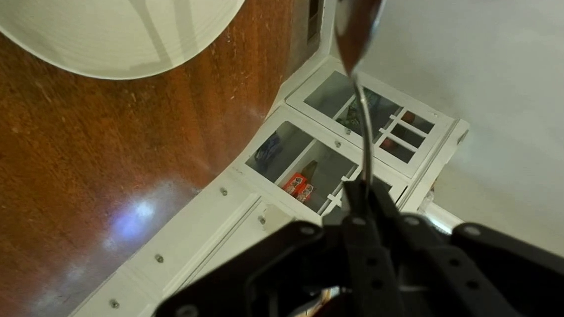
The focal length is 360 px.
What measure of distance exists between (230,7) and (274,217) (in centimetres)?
160.3

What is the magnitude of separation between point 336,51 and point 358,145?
2.389 feet

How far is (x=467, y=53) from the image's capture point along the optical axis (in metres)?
1.792

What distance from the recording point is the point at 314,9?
6.852 ft

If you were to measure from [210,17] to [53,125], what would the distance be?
13.9 cm

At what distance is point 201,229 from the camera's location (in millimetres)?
1790

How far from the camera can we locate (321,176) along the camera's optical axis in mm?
2083

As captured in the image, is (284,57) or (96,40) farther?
(284,57)

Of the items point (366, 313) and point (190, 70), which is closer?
point (366, 313)

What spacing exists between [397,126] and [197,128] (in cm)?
192.2

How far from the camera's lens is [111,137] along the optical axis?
307 millimetres

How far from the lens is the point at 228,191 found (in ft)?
6.287

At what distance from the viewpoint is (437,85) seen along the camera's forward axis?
2.044m

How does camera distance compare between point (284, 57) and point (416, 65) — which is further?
point (416, 65)

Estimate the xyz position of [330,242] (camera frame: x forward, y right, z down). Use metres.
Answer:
(0.122, 0.016, 0.029)

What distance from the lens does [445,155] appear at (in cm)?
194.6

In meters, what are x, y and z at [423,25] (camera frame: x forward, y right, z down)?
(1.839, 0.719, -0.677)
